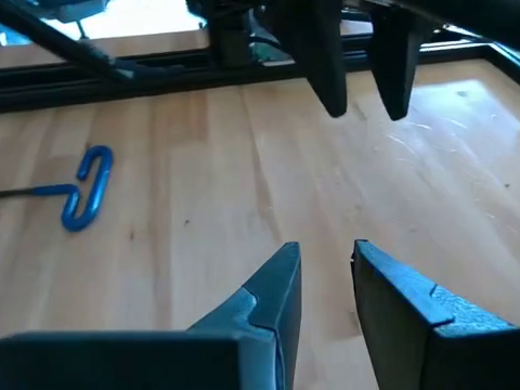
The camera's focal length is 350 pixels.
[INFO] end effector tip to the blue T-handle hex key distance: 265 millimeters.
